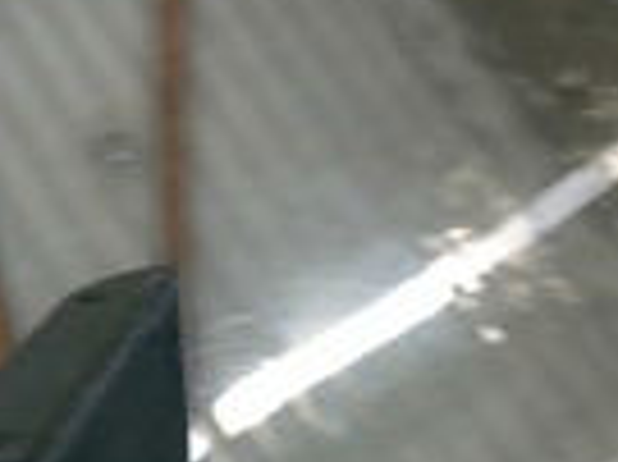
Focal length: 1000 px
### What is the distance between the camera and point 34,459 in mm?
Approximately 69 mm

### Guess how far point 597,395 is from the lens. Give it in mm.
Approximately 216 mm

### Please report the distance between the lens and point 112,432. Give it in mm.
Approximately 80 mm

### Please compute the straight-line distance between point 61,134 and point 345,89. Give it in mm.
Approximately 66 mm

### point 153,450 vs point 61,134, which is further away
Point 61,134

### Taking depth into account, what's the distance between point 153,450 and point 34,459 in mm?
Approximately 22 mm

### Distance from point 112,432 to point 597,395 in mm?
Approximately 159 mm

